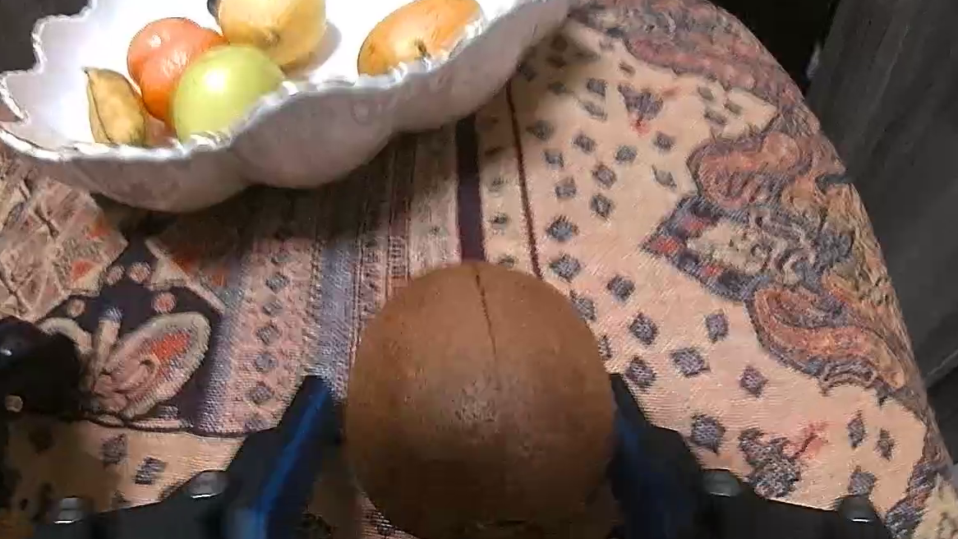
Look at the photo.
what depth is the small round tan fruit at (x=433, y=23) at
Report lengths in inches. 6.7 inches.
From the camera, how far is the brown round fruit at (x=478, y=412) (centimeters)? 8.3 centimeters.
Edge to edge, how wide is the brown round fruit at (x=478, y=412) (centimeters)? 5.2 centimeters.
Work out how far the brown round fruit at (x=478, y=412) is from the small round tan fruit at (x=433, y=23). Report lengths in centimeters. 14.0 centimeters.
